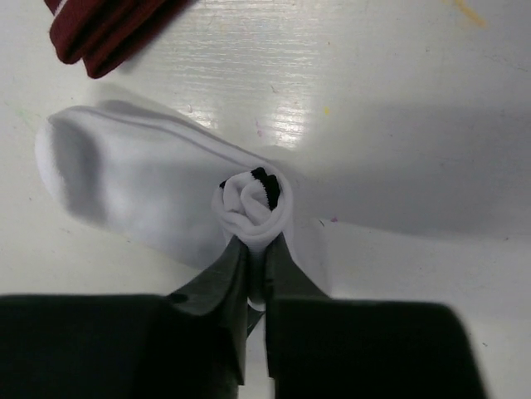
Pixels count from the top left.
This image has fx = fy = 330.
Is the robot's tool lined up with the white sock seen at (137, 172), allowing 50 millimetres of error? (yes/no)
No
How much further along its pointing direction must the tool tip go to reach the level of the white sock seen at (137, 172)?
4.1 centimetres
